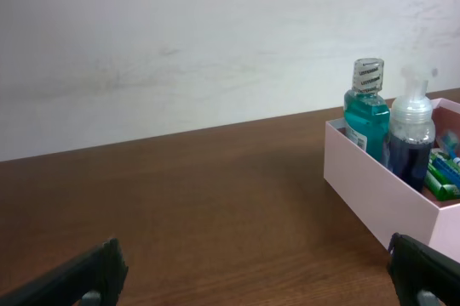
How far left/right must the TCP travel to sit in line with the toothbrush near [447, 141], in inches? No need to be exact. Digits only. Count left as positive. -11
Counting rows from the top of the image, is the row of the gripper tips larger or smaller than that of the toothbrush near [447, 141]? larger
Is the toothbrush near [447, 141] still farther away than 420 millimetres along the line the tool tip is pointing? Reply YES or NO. NO
